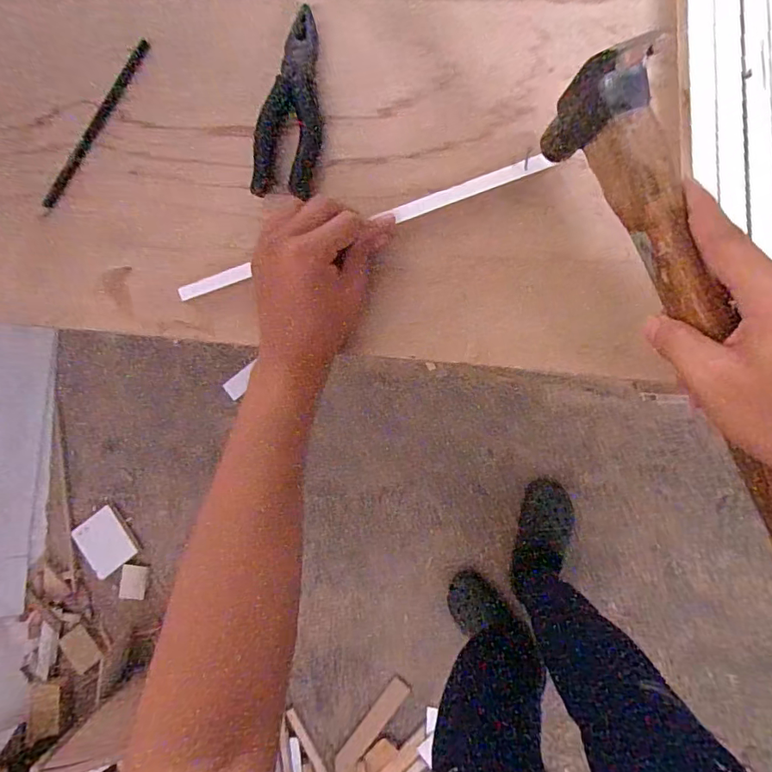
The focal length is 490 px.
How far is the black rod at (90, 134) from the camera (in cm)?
39.9
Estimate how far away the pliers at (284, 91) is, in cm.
37.2
